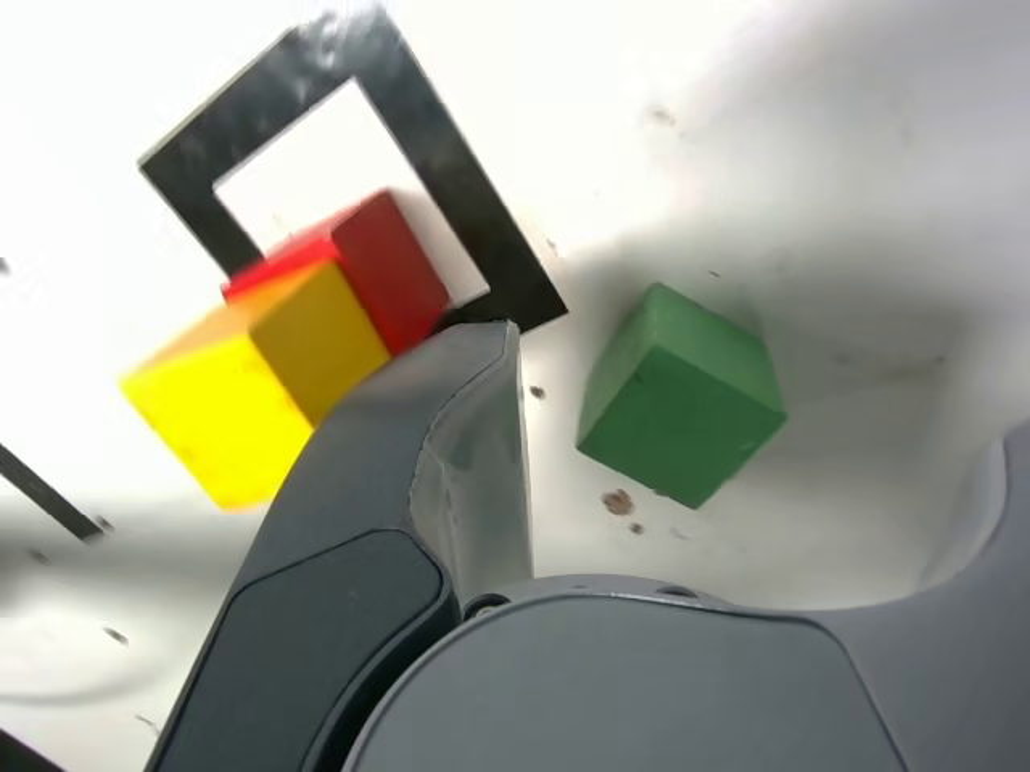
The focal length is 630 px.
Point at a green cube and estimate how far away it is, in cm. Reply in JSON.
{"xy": [681, 402], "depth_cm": 16.0}
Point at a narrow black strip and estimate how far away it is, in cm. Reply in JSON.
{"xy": [23, 478], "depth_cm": 29.9}
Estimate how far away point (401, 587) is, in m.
0.068
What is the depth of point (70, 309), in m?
0.236
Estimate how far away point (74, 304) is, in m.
0.234
